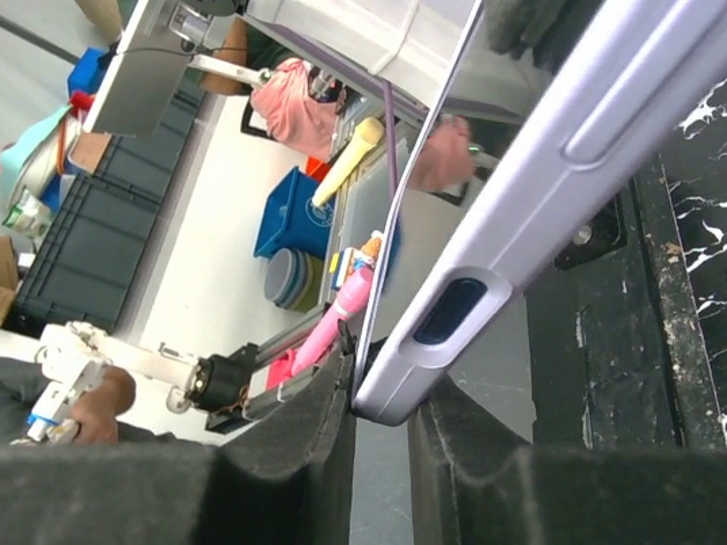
Tell me the distance between the camera and the spot at column 49, row 320. (in m) Tell me briefly.
Maybe 1.97 meters.
Tell me the distance between the camera and the spot at column 726, row 290. (in m) Tell me briefly.
Maybe 0.35 meters.
Tell me the distance between the camera and the spot at column 206, row 125. (in m) Tell me briefly.
Maybe 2.72 meters.
Tell me the distance between the camera and the spot at column 723, row 427. (in m) Tell me briefly.
Maybe 0.32 meters.
